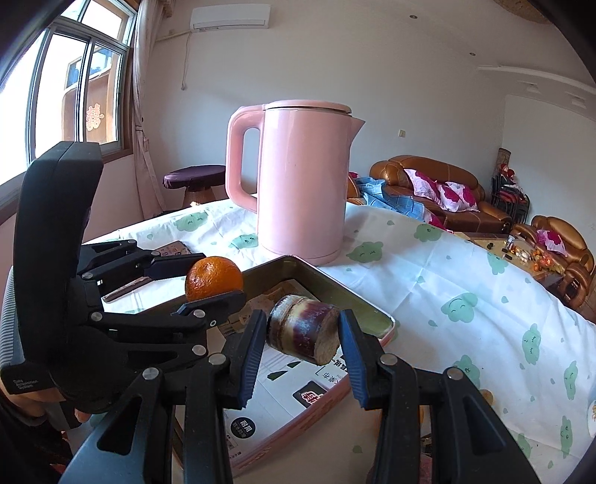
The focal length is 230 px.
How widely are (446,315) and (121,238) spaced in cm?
51.4

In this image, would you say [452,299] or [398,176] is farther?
[398,176]

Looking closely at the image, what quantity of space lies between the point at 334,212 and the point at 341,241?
59mm

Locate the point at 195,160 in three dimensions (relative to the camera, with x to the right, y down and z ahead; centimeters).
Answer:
(-107.2, -97.8, 201.5)

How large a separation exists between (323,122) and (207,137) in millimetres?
2203

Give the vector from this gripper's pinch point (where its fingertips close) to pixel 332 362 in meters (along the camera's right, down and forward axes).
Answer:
(0.028, 0.060, 0.063)

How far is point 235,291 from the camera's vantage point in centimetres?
15.5

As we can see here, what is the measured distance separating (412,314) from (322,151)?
8.93 inches

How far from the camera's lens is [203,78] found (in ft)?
5.210

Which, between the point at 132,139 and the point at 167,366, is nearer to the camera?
the point at 167,366

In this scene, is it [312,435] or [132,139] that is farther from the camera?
[132,139]

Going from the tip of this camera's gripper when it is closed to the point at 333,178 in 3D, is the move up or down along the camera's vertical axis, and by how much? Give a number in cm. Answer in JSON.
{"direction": "up", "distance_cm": 13.7}

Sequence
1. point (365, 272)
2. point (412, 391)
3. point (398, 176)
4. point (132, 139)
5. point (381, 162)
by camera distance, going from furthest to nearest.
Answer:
point (381, 162) > point (398, 176) > point (132, 139) > point (365, 272) > point (412, 391)

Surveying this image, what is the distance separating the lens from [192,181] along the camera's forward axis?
164.8 centimetres

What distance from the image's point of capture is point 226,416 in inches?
5.49

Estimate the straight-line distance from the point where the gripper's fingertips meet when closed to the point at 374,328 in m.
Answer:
0.105

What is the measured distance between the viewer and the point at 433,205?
187.0 centimetres

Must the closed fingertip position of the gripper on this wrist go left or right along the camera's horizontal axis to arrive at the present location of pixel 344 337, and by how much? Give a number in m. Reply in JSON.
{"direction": "right", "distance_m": 0.019}

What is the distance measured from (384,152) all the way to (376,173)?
0.369m

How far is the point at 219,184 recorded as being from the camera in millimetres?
1805

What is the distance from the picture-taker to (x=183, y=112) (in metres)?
1.721

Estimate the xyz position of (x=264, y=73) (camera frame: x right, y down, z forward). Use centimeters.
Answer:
(-35.9, -181.8, 171.6)

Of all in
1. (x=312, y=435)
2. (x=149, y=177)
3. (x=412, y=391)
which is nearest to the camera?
(x=412, y=391)

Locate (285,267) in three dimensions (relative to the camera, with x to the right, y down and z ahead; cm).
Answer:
(-1.8, 1.3, 27.1)

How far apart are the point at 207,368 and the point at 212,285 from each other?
0.091 metres

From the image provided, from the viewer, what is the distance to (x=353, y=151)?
7.697ft

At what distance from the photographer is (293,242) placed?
12.45 inches
